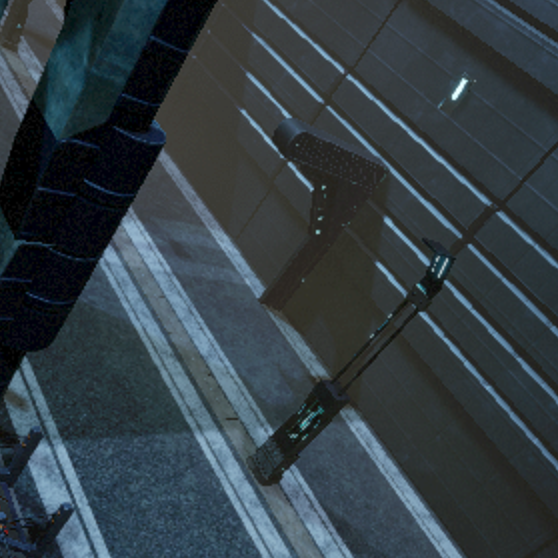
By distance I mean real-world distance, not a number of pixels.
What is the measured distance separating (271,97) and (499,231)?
8.57 metres

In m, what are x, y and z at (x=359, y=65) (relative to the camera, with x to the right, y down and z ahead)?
(2.09, -5.62, 18.09)

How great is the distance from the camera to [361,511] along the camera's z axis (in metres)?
13.2

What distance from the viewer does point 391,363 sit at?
637 inches

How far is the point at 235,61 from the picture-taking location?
69.4ft

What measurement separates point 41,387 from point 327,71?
12143 mm

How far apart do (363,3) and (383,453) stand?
1196cm

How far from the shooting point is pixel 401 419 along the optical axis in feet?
51.7

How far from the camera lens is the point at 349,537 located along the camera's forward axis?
12.3 m

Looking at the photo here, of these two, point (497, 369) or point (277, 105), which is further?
point (277, 105)

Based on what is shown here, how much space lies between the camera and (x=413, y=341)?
15.6 metres

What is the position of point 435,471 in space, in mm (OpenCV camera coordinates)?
(3676, 4620, 14990)

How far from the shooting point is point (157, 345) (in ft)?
44.7

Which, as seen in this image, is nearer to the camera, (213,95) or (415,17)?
(415,17)

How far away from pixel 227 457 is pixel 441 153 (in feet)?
30.2

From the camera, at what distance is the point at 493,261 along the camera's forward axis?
14.8 m

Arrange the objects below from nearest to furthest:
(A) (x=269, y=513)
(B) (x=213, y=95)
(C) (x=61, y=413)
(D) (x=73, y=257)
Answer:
(D) (x=73, y=257), (C) (x=61, y=413), (A) (x=269, y=513), (B) (x=213, y=95)

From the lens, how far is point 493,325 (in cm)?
1461

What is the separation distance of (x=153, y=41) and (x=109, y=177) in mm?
591

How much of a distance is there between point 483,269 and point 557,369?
8.96 feet

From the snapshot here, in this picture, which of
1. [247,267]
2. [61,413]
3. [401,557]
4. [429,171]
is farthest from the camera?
[247,267]

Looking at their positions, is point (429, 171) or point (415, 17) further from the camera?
point (415, 17)

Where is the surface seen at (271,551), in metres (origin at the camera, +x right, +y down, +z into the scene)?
(-0.15, 4.80, 10.76)
